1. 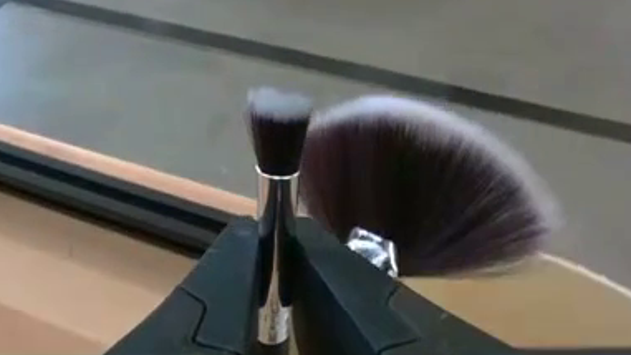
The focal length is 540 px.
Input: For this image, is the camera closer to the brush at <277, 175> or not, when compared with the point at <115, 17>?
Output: Yes.
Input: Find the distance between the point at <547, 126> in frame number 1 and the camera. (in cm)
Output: 155.1
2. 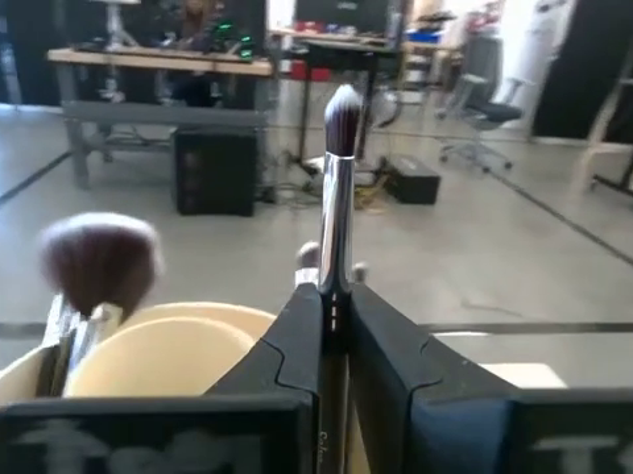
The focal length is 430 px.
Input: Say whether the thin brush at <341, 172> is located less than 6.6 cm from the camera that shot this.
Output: No.
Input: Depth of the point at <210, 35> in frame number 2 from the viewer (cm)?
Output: 277.4
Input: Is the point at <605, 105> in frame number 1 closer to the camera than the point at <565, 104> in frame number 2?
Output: Yes.
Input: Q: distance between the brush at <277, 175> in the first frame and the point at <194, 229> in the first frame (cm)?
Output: 16.4
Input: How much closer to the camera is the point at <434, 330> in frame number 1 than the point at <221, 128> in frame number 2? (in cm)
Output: 236.5
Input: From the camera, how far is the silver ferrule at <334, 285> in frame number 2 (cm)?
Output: 10.0
